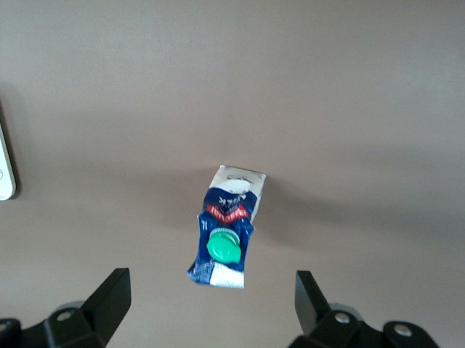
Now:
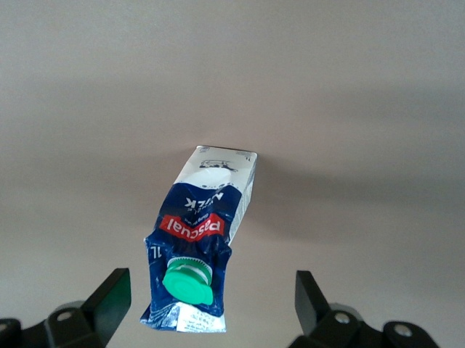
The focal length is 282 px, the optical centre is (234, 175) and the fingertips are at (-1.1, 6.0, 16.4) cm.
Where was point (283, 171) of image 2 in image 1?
[285, 190]
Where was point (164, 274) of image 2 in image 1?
[208, 240]
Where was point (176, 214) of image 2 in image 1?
[215, 205]
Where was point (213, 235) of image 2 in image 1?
[242, 218]
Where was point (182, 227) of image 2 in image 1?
[219, 213]
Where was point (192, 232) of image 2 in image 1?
[225, 217]
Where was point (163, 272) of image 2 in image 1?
[206, 239]
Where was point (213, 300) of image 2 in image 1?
[240, 259]
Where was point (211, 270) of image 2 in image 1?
[239, 239]
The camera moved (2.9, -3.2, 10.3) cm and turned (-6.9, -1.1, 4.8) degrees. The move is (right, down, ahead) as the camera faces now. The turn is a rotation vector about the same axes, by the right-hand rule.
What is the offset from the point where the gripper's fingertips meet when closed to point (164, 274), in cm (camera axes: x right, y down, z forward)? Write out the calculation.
Same point in image 1: (208, 240)
Lens distortion: small
With the camera's turn undone = (208, 240) rotated by (6.9, 1.1, -4.8) degrees = (218, 207)
Disparity in y = 207 - 274 = -67 px
Pixels from centre = 207 - 175 = 32 px
Depth = (focal length * move down - pixels from centre * move ahead) / disparity = (282 * (-3.2) - 32 * 10.3) / (-67) = (-902.4 - 329.6) / (-67) = -1232 / (-67) = 18.4 cm
Right of the camera = (x - centre x) * depth / focal length = (164 - 234) * 18.4 / 282 = -4.6 cm
Down from the camera = (y - centre y) * depth / focal length = (274 - 175) * 18.4 / 282 = 6.5 cm
Offset = (right, down, depth) - fingertips = (-4.6, 6.5, 18.4) - (-1.1, 6.0, 16.4) = (-3.5, 0.5, 2.0) cm
Would the fingertips close on that exact spot? no
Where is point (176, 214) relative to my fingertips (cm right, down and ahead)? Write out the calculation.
Same point in image 1: (215, 205)
Lens distortion: small
With the camera's turn undone = (215, 205) rotated by (6.9, 1.1, -4.8) degrees = (222, 172)
Disparity in x = 222 - 176 = 46 px
Pixels from centre = 222 - 234 = -12 px
Depth = (focal length * move right - pixels from centre * move ahead) / disparity = (282 * 2.9 - (-12) * 10.3) / 46 = (817.8 - (-123.6)) / 46 = 941.4 / 46 = 20.5 cm
Right of the camera = (x - centre x) * depth / focal length = (176 - 234) * 20.5 / 282 = -4.2 cm
Down from the camera = (y - centre y) * depth / focal length = (214 - 175) * 20.5 / 282 = 2.8 cm
Offset = (right, down, depth) - fingertips = (-4.2, 2.8, 20.5) - (-1.1, 6.0, 16.4) = (-3.1, -3.2, 4.1) cm
Would the fingertips close on that exact spot? no
